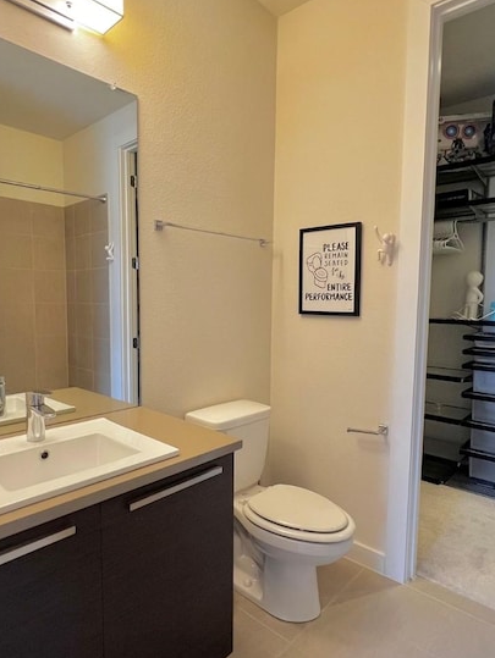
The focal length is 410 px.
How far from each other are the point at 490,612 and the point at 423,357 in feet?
3.57

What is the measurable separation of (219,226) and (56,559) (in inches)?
58.2

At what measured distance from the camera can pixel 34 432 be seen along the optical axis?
1.25 metres

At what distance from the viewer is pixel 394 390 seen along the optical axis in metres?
1.83

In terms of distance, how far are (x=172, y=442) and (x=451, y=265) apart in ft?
8.65

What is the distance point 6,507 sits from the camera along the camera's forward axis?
0.84 meters

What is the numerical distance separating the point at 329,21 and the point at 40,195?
63.1 inches

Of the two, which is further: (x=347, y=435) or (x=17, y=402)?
(x=347, y=435)

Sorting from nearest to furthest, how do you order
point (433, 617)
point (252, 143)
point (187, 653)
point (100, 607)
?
point (100, 607)
point (187, 653)
point (433, 617)
point (252, 143)

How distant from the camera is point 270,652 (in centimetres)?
149

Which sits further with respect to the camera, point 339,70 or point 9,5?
point 339,70

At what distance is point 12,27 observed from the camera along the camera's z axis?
1284mm

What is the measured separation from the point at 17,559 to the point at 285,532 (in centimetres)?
97

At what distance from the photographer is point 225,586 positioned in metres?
1.30

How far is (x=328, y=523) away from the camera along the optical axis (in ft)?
5.12

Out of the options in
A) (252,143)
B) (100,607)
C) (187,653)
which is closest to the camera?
(100,607)

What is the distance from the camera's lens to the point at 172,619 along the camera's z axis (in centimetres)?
115

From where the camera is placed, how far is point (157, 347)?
5.73 feet

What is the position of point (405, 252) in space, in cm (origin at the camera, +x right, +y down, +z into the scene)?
(68, -33, 176)

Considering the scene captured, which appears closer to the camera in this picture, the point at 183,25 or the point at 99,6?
the point at 99,6

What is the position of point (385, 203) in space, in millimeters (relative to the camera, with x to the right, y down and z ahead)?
(617, -560, 1826)

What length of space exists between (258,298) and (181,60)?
3.72ft

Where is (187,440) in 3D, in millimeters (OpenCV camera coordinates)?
(-192, 359, 1317)
